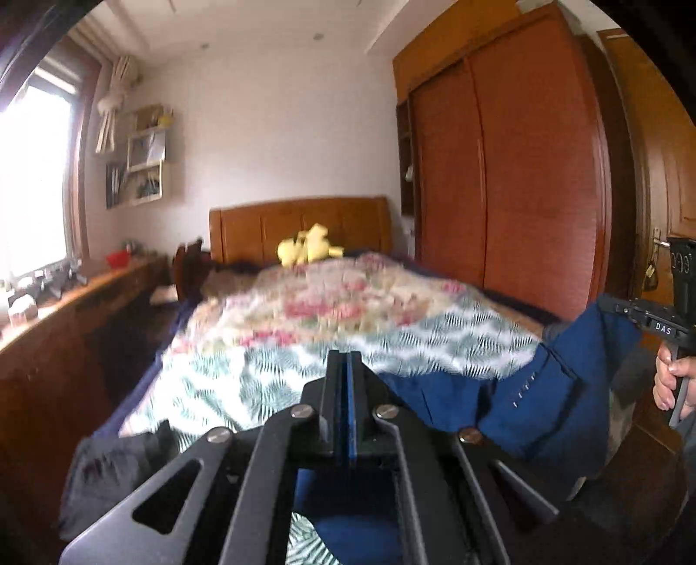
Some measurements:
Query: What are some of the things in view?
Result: Bed, wardrobe, plush toy, window, wall shelves, dark blue clothing
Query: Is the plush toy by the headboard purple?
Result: No, the plush toy by the headboard is yellow.
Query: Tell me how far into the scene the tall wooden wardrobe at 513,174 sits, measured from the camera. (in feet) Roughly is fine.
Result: 3 ft.
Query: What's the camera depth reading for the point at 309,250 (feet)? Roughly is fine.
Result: 6 ft.
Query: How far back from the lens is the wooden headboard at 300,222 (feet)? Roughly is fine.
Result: 7 ft.
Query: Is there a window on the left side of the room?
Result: Yes, there is a bright window on the left.
